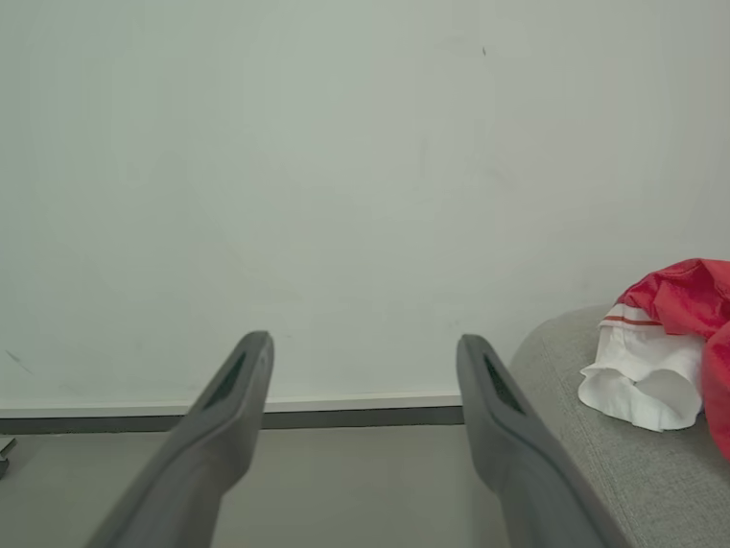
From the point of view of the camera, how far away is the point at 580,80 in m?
0.61

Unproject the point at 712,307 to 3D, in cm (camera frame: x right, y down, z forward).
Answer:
(22.3, 2.1, 29.4)

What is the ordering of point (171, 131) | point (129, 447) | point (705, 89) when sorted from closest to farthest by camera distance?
point (705, 89) → point (171, 131) → point (129, 447)

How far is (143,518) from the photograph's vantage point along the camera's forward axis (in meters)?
0.06

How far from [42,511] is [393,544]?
23.38 inches

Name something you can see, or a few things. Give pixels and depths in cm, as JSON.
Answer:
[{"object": "seat", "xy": [671, 519], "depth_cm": 24.9}]

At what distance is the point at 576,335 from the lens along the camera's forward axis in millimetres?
439

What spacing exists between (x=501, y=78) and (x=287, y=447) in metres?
0.68

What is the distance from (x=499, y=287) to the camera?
723mm

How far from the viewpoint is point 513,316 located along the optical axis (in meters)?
0.74

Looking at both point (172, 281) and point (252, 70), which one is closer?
point (252, 70)

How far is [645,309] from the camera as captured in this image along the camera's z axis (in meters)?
0.34

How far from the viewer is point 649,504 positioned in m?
0.26

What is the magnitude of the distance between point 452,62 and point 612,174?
0.26 meters

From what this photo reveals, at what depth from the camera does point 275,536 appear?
649mm

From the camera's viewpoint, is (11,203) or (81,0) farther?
(11,203)

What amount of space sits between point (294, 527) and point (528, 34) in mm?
739

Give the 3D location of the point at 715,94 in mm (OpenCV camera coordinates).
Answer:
(442, -227, 596)
